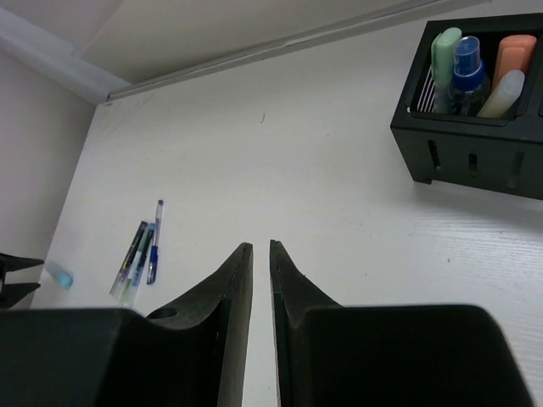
> Pulling the black organiser box at pixel (495, 154) toward the side edge of the photo it's farthest from: right or left?
left
> After exchanging the two side halves of this picture, would the left half contain the black organiser box at pixel (495, 154)?
yes
